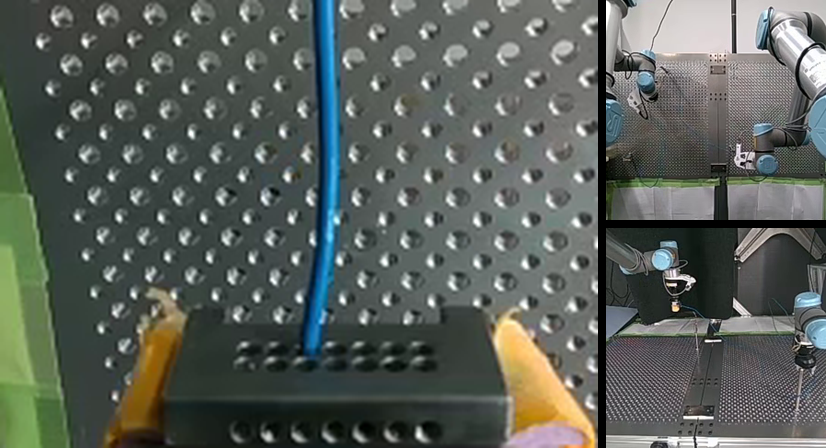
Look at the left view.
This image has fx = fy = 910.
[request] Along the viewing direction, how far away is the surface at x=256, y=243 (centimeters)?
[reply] 40.7
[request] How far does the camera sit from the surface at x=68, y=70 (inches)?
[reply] 15.3
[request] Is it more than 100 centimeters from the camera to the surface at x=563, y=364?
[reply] no
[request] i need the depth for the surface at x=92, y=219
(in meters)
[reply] 0.418
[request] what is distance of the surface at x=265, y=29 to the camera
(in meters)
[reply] 0.363
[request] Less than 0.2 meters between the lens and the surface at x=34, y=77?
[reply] no
